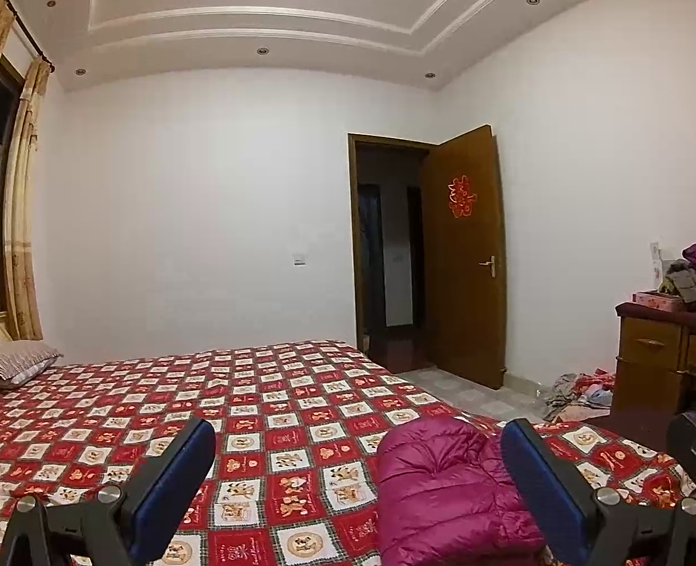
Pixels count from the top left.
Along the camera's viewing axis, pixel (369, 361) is 1.3 meters out.
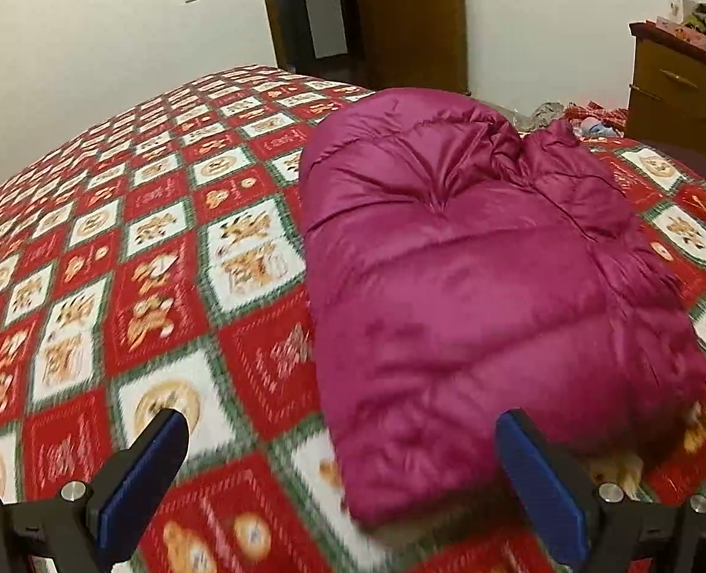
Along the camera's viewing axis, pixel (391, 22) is 2.3 meters out.
